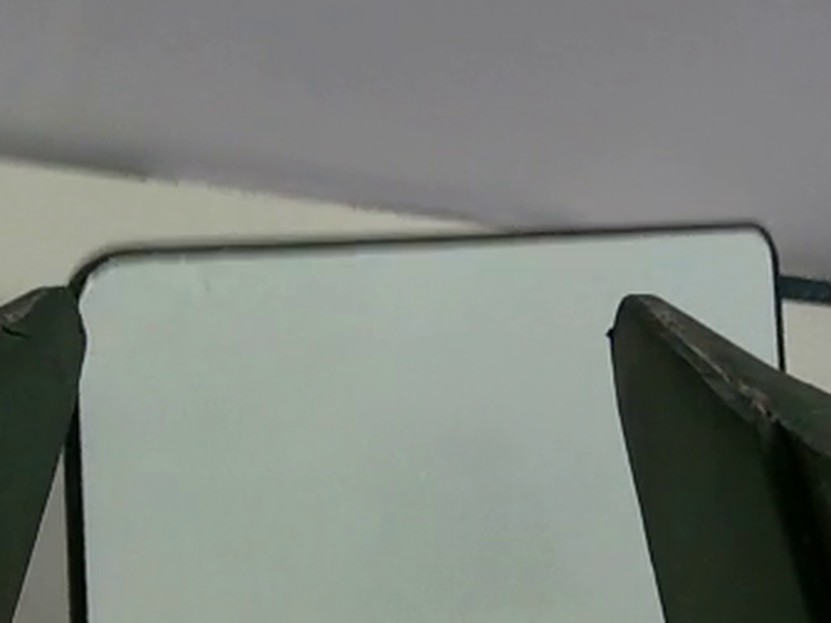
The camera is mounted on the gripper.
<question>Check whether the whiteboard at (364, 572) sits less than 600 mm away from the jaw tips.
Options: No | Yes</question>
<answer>Yes</answer>
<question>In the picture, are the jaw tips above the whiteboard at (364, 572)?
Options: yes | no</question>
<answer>yes</answer>
